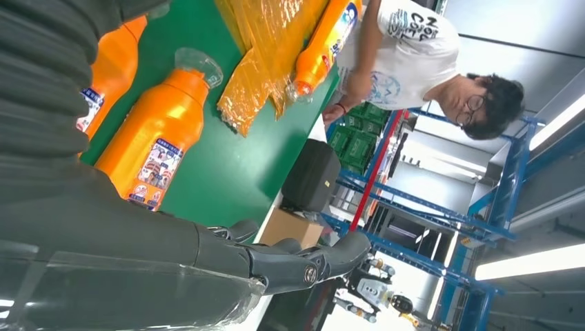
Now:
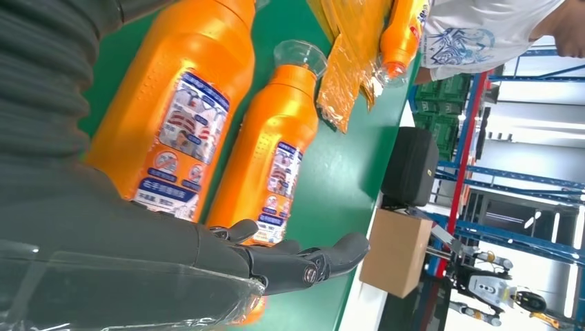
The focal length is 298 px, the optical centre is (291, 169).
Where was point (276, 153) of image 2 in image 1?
[153, 148]
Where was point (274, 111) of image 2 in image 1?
[159, 110]
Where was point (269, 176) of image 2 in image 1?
[142, 167]
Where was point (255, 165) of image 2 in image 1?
[130, 155]
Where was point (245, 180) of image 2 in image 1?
[117, 167]
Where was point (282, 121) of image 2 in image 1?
[165, 120]
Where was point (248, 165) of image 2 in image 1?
[124, 154]
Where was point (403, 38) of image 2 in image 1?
[315, 63]
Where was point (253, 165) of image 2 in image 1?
[128, 155]
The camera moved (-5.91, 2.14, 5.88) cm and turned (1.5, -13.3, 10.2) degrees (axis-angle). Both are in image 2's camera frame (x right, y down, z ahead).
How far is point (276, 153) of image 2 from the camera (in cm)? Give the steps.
Match in image 1: (153, 148)
Lens distortion: small
With the camera's turn undone = (153, 148) rotated by (-1.5, 13.3, -10.2) degrees = (229, 174)
Parallax in x = 229 - 276 = -47 px
Pixels from centre = 229 - 291 = -62 px
Depth = (focal length · move right - pixels from centre · move ahead) / parallax = (298 · (-5.91) - (-62) · 5.88) / (-47) = (-1761.18 - (-364.56)) / (-47) = -1396.62 / (-47) = 29.7 cm
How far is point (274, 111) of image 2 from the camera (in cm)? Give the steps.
Match in image 1: (159, 110)
Lens distortion: small
With the camera's turn undone = (159, 110) rotated by (-1.5, 13.3, -10.2) degrees = (228, 139)
Parallax in x = 228 - 274 = -46 px
Pixels from centre = 228 - 291 = -63 px
Depth = (focal length · move right - pixels from centre · move ahead) / parallax = (298 · (-5.91) - (-63) · 5.88) / (-46) = (-1761.18 - (-370.44)) / (-46) = -1390.74 / (-46) = 30.2 cm
